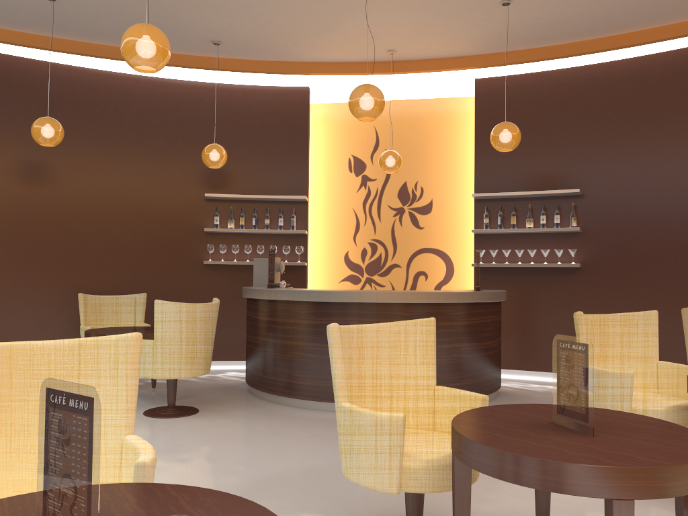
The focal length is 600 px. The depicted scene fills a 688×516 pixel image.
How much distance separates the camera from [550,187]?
728 centimetres

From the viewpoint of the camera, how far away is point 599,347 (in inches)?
162

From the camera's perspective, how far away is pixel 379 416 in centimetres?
240

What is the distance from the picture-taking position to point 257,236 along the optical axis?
798 centimetres

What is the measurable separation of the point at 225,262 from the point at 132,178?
159 centimetres

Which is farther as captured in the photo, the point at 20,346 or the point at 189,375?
the point at 189,375

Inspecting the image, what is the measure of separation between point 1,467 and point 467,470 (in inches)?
62.2

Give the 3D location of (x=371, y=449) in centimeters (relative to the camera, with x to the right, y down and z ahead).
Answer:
(11, 78, 243)

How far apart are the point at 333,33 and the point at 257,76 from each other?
1537mm

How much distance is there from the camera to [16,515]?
1326 mm

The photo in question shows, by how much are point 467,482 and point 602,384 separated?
6.28 feet

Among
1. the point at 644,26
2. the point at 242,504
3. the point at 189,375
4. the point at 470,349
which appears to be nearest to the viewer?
the point at 242,504

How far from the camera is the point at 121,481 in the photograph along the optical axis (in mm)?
1971

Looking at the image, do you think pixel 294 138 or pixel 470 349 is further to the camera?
pixel 294 138

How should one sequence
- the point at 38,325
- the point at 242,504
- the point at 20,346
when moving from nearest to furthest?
1. the point at 242,504
2. the point at 20,346
3. the point at 38,325

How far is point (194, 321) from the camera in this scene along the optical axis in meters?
5.07

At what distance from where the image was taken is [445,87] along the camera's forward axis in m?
8.26

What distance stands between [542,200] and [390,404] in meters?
5.06

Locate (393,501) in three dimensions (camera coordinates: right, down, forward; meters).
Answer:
(0.27, 1.33, 3.25)

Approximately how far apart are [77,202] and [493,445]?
6.73 metres

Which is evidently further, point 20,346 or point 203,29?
point 203,29

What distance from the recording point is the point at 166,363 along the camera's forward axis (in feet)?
16.4

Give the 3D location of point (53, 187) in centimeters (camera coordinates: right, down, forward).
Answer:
(-352, -86, 723)
